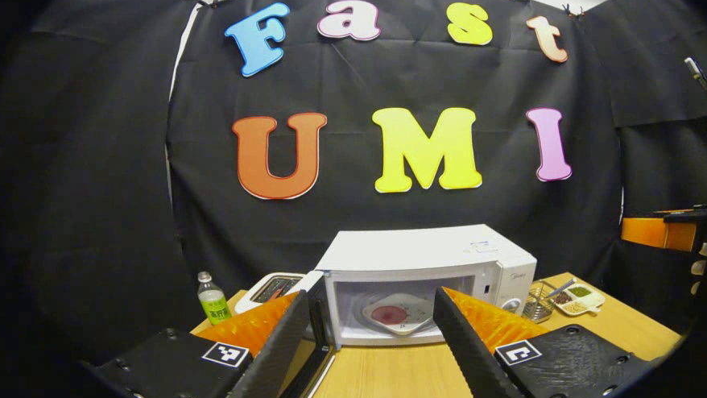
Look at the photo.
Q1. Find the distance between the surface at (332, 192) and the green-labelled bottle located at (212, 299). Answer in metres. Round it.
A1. 0.47

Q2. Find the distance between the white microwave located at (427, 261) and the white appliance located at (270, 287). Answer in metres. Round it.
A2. 0.32

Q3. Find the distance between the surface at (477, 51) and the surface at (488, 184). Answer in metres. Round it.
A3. 0.54

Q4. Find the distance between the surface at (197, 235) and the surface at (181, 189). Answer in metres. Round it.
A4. 0.18

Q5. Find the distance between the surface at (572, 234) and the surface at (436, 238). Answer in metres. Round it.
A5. 0.62

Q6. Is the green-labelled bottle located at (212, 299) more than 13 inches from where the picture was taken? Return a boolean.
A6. true

